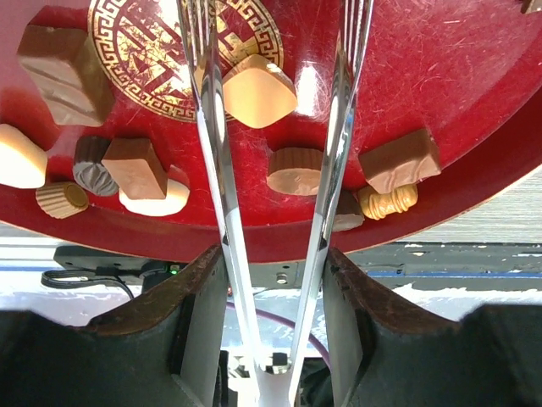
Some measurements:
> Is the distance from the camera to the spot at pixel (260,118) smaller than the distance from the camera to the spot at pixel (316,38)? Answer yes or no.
No
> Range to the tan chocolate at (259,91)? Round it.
About 14 cm
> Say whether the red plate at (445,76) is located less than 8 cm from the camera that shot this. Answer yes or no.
No
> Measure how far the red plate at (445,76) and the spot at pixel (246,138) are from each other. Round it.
About 9 cm
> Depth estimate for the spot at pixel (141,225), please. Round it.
About 25 cm
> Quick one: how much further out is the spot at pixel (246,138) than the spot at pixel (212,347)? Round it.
About 7 cm
